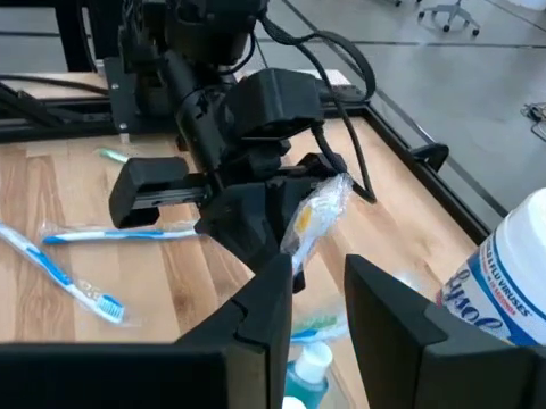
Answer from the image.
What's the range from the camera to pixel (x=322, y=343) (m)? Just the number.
0.261
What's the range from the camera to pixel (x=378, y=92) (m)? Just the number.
2.783
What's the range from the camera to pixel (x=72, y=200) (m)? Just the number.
0.435
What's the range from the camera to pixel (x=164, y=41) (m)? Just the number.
0.296
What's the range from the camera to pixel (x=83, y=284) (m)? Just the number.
0.364
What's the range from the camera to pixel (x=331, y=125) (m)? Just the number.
0.649
